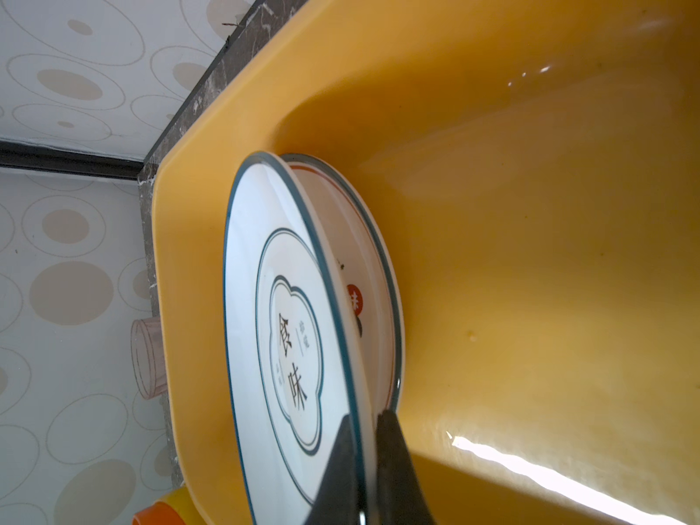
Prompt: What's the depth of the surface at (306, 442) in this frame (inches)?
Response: 5.8 inches

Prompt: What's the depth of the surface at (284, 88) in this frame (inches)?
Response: 5.7 inches

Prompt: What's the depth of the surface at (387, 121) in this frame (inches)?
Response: 6.2 inches

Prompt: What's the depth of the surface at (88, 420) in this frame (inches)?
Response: 21.8 inches

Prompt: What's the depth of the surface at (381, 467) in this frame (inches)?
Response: 2.8 inches

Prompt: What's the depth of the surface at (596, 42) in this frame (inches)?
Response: 3.8 inches

